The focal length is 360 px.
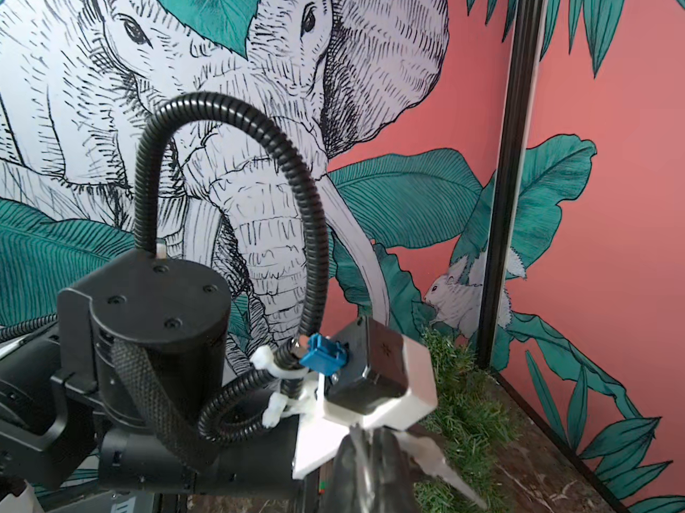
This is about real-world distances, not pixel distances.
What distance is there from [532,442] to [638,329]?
312 millimetres

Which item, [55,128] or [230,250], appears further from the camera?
[230,250]

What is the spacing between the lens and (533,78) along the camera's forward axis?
64.5 centimetres

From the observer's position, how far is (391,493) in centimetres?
7.1

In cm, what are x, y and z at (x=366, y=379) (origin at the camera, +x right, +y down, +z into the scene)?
(1.0, 4.6, 14.5)

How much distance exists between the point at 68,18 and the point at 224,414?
0.505 metres

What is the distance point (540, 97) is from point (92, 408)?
0.755m

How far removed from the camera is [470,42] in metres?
0.606

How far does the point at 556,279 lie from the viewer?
68.6 centimetres

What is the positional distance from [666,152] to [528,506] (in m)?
0.582

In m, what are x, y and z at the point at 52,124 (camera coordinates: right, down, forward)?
(-0.372, -0.160, 0.480)

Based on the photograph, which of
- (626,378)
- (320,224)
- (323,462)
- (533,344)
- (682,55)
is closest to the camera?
(320,224)

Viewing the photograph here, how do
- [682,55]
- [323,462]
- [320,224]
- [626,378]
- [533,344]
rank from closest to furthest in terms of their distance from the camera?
[320,224]
[323,462]
[682,55]
[626,378]
[533,344]

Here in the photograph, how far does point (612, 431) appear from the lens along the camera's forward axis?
2.057ft

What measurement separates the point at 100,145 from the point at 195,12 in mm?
209

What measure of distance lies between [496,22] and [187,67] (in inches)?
20.29

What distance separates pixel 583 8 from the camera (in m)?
0.537

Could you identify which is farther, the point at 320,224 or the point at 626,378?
the point at 626,378

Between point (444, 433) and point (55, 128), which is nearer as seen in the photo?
point (444, 433)

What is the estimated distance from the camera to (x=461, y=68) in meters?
0.619

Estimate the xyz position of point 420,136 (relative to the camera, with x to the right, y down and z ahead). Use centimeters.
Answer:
(14.5, -20.6, 64.5)

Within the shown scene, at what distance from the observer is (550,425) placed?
2.522 feet

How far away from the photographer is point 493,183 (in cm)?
74.8
